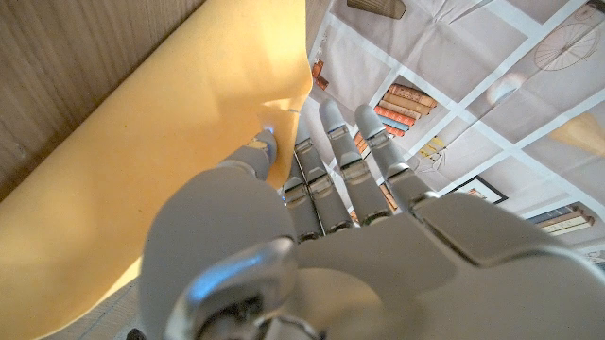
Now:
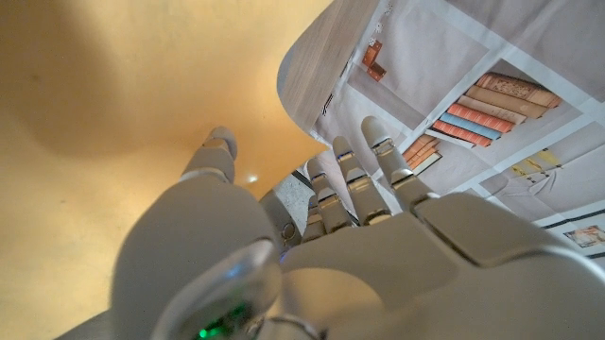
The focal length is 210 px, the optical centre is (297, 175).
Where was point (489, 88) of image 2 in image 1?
[396, 94]
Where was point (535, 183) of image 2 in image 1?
[435, 161]
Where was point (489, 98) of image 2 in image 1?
[397, 101]
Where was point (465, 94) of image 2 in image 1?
[383, 99]
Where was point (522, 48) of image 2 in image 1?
[409, 68]
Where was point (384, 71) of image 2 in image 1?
[327, 82]
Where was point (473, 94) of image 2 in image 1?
[387, 99]
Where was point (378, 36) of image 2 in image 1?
[320, 56]
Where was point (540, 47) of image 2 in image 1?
[419, 68]
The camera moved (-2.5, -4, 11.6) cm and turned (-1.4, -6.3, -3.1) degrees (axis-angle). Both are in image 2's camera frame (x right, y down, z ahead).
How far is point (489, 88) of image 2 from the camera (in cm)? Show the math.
Match in image 1: (396, 94)
Lens distortion: small, but non-square pixels can throw off triangulation
Depth by eye ~ 36.1 cm
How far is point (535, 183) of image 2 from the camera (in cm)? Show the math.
Match in image 1: (435, 161)
Lens distortion: small
Corrected for the turn = (435, 161) rotated by (1.4, 6.3, 3.1) degrees = (472, 163)
Shift in x = 472 - 535 = -63 px
Pixels from centre = 472 - 297 = 175 px
Depth = (focal length * move right - pixels from centre * move ahead) / shift = (210 * (-2.5) - 175 * 11.6) / (-63) = (-525 - 2030) / (-63) = -2555 / (-63) = 40.6 cm
